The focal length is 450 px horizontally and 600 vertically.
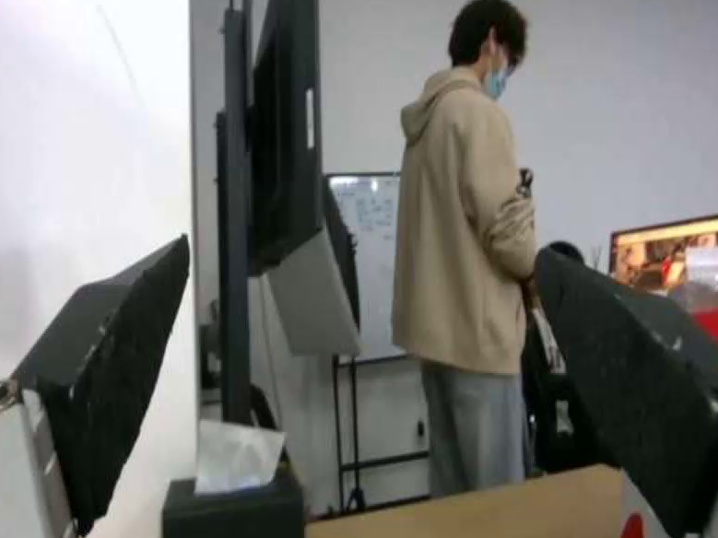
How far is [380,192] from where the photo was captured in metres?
2.988

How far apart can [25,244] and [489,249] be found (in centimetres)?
110.4

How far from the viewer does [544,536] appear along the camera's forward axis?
745mm

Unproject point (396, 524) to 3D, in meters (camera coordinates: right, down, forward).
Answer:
(0.065, 0.335, 0.792)

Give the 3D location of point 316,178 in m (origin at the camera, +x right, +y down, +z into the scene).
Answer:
(-0.078, -0.125, 0.815)

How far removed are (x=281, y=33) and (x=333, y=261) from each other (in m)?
0.971

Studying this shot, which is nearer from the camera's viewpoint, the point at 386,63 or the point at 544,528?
the point at 544,528

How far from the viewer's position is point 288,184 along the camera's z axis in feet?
2.751

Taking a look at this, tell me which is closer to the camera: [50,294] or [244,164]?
[50,294]

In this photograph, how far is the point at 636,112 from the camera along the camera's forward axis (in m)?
3.718

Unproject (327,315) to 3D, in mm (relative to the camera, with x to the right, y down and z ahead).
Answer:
(-137, 148, 1943)

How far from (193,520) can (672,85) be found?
448.9 cm

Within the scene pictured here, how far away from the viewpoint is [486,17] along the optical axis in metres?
1.534

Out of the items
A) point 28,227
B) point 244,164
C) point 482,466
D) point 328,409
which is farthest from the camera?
point 328,409

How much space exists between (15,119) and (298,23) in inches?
19.98

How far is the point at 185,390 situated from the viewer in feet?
2.495

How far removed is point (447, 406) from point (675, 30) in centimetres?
380.6

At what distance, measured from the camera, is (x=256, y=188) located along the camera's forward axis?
1.031 metres

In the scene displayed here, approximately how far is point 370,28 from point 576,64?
166.3 centimetres

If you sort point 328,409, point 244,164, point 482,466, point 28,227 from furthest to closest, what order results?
point 328,409
point 482,466
point 244,164
point 28,227

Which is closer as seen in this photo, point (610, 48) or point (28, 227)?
point (28, 227)

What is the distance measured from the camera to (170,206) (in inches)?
30.21

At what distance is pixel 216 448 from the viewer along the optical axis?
0.650 m
